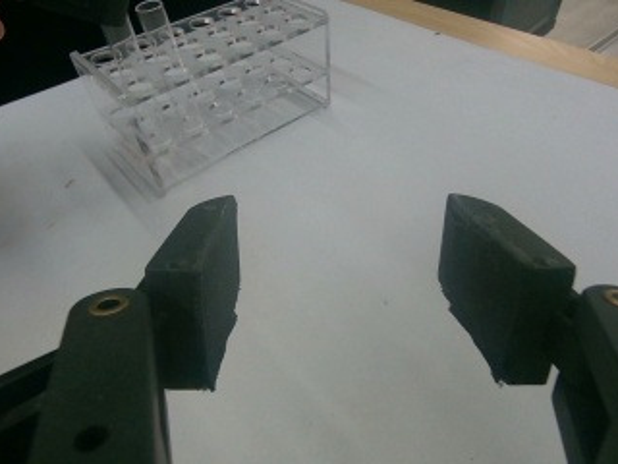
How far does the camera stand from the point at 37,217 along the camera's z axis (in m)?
0.274

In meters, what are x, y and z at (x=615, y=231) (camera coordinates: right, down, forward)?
(0.174, -0.001, 0.237)

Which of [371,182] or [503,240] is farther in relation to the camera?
[371,182]

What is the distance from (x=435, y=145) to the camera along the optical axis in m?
0.299

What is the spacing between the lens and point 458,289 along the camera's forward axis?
0.097m

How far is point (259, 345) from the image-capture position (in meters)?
0.203

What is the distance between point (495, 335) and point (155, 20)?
9.08 inches

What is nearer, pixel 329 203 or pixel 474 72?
pixel 329 203

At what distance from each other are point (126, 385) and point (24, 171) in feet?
1.055

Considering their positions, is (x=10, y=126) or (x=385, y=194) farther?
(x=10, y=126)

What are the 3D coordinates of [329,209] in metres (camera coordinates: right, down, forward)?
(0.013, -0.014, 0.262)

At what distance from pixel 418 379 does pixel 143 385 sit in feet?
0.517

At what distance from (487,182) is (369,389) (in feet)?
0.522

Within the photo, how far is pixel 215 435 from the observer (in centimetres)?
17.7

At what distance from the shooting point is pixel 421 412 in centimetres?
17.8

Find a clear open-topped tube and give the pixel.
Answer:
(155, 37)

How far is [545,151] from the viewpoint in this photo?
0.942ft

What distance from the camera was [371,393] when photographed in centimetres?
18.4
